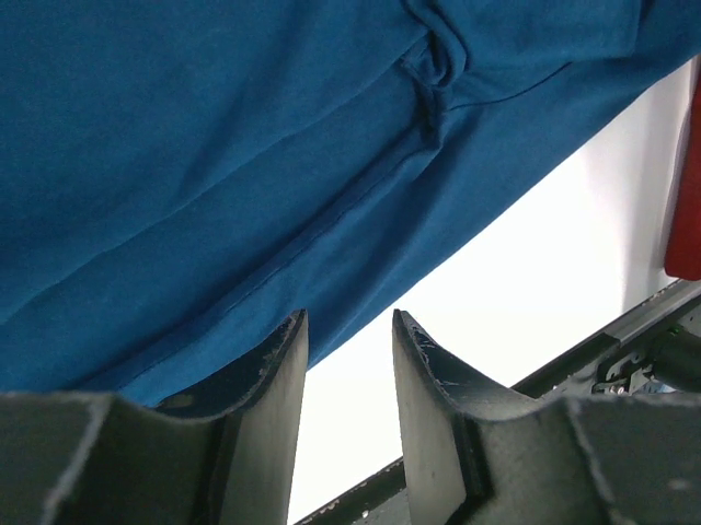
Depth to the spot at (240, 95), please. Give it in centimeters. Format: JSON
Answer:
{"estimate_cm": 18.1}
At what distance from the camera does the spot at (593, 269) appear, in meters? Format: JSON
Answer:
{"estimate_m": 0.369}
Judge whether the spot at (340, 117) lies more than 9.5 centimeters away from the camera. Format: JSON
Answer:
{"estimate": true}
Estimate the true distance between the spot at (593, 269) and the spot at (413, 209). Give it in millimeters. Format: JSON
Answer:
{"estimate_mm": 219}
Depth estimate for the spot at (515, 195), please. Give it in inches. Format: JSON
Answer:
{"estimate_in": 11.1}
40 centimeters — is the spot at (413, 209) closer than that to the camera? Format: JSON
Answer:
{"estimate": true}
